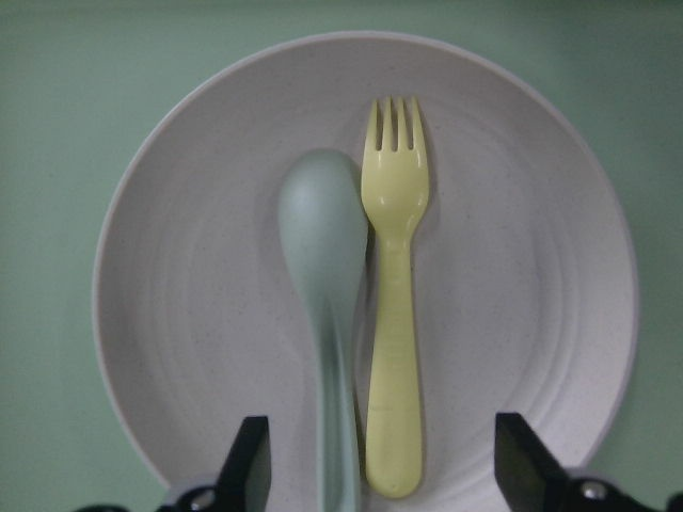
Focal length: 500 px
the grey-green spoon at pixel (326,267) forward separation from fingertips along the approach axis: 1.6 in.
in-plane offset from the gripper's centerline to the grey-green spoon at pixel (326,267): Left 0.8 in, up 2.0 in.
left or right from the jaws to the off-white plate at pixel (523,276): Right.
vertical fingertip jog to the off-white plate at pixel (523,276) in wrist frame: Up 1.8 in.
